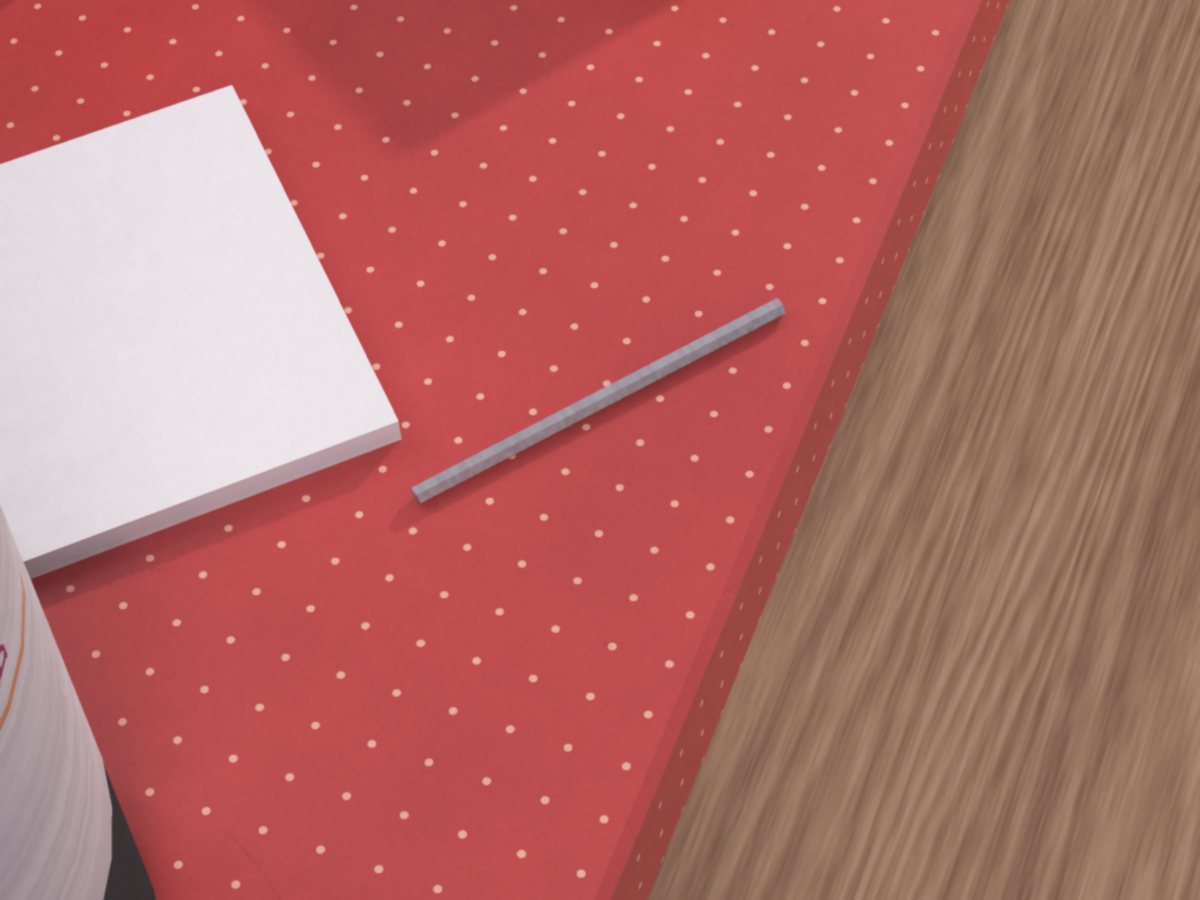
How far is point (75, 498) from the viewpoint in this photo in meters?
0.426

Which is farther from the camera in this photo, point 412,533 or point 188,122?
point 188,122

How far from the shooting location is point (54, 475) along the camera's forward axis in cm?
42.9

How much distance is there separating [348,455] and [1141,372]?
3.187 ft

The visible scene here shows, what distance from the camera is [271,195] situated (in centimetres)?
46.2

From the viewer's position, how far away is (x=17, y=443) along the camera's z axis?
433 millimetres

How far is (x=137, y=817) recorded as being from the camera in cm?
39.8

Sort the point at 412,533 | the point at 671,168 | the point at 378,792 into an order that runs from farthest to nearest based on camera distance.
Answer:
1. the point at 671,168
2. the point at 412,533
3. the point at 378,792

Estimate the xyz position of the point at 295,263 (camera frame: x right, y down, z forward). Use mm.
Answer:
(-52, -32, 453)

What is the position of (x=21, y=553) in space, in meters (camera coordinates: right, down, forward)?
(-0.092, 0.016, 0.421)

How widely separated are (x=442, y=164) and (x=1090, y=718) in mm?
826

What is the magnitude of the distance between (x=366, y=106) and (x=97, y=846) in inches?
7.10

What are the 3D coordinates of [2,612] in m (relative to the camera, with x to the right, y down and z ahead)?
(-0.067, 0.018, 0.298)

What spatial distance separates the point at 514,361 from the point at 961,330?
94.9cm

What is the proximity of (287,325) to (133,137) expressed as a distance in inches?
2.09

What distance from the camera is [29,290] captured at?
0.452 meters

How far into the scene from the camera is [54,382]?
0.440m

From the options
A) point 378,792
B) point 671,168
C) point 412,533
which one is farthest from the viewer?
point 671,168

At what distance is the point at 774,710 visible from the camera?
124.6 cm

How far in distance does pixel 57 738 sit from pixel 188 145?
173mm

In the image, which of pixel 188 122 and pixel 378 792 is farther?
pixel 188 122

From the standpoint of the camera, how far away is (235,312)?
1.467ft
